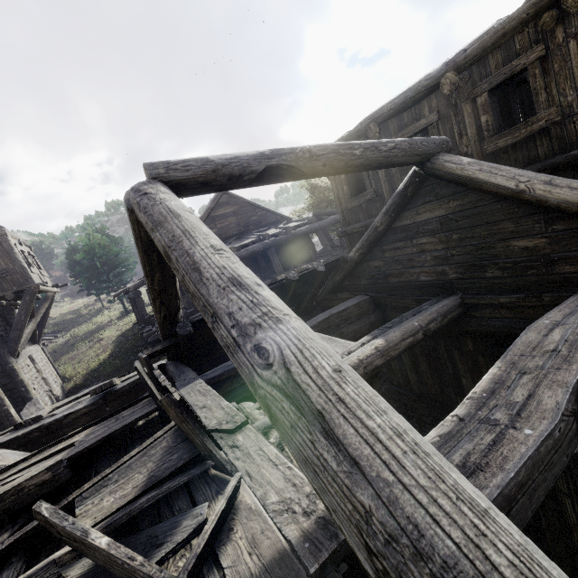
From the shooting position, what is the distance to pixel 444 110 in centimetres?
695

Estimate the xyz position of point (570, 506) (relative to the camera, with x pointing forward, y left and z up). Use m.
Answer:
(2.83, -2.75, -2.13)

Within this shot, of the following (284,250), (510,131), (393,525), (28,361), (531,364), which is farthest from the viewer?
(284,250)

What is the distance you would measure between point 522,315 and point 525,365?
2277mm

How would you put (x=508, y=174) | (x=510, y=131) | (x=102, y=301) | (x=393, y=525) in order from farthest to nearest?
(x=102, y=301) → (x=510, y=131) → (x=508, y=174) → (x=393, y=525)

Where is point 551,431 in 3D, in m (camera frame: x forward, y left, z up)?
(2.08, -1.89, -1.02)

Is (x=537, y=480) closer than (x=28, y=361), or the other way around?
(x=537, y=480)

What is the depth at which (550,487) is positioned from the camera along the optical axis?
6.84ft

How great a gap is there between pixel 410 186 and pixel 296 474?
17.0 feet

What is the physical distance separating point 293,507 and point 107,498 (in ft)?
5.10

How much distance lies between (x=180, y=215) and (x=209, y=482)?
7.45 ft

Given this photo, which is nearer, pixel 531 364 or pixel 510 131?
pixel 531 364

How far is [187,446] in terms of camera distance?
271 cm

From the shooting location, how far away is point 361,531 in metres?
0.89

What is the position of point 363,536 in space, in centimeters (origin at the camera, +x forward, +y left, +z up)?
(88, -23, -76)

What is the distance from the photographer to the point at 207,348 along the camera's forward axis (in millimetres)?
7531

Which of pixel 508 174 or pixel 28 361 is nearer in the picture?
pixel 508 174

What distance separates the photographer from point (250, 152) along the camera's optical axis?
3721 mm

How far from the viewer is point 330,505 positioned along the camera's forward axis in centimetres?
98

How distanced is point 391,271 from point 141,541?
6062 millimetres

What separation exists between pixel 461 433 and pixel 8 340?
1739cm

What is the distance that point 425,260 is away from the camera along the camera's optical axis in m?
5.77

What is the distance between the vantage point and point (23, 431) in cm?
587
